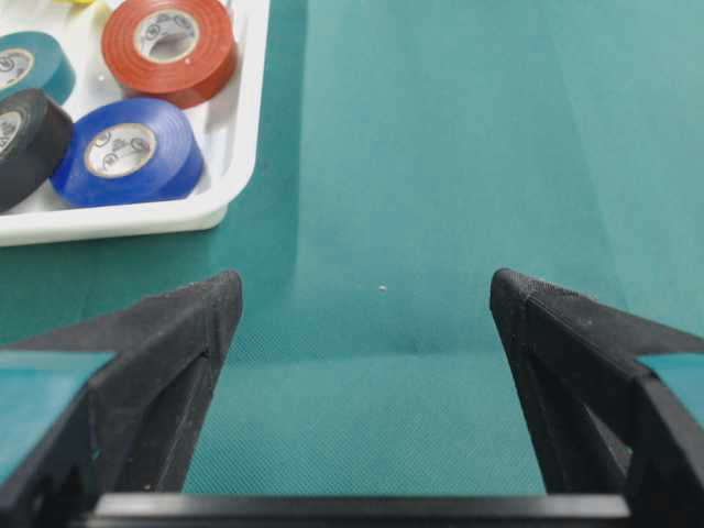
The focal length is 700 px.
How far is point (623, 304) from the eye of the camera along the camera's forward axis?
0.974 ft

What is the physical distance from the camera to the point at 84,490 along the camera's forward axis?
94 mm

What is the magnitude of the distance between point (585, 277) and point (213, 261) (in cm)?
17.0

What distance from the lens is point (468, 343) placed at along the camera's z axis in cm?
29.5

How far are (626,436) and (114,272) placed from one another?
0.287 m

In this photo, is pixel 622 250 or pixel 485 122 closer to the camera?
pixel 622 250

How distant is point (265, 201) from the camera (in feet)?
1.156

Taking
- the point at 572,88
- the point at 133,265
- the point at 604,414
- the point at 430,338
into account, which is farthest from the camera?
the point at 572,88

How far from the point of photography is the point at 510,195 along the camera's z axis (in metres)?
0.337

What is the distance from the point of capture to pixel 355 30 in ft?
1.390

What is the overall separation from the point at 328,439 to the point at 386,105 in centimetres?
19.0

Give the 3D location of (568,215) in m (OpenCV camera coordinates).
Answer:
(0.106, -0.021, 0.327)

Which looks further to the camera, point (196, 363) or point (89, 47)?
point (89, 47)

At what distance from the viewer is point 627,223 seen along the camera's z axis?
0.320m

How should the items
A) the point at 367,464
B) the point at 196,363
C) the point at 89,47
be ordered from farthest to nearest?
1. the point at 89,47
2. the point at 367,464
3. the point at 196,363

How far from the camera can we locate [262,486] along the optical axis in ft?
0.882

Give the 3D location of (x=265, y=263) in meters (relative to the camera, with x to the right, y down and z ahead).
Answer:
(-0.036, 0.002, 0.330)

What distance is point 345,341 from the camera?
0.301 meters

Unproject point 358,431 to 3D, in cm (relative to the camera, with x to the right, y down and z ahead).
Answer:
(0.7, 6.8, 27.7)

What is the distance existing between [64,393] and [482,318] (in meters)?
0.229

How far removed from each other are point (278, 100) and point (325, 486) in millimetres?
220

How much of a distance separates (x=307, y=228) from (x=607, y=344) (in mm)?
241

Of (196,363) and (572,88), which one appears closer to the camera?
(196,363)
